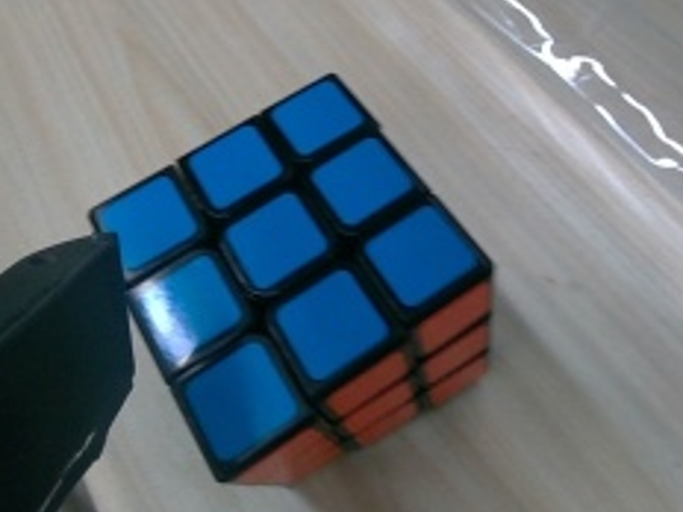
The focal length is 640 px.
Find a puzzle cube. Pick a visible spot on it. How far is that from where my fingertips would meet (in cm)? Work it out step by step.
Where the fingertips would meet: at (432, 245), depth ≈ 11.2 cm
Puzzle cube: at (307, 272), depth ≈ 11.1 cm
Forward = object depth - fingertip depth = 11.1 - 11.2 = -0.1 cm
Right of the fingertips ≈ -2.2 cm
Down from the fingertips ≈ 0.5 cm
Straight-line distance = sqrt(forward^2 + right^2 + down^2) = sqrt((-0.1)^2 + (-2.2)^2 + 0.5^2) = 2.3 cm
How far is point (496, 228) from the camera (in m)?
0.175
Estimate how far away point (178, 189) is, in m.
0.120
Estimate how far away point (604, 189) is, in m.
0.177
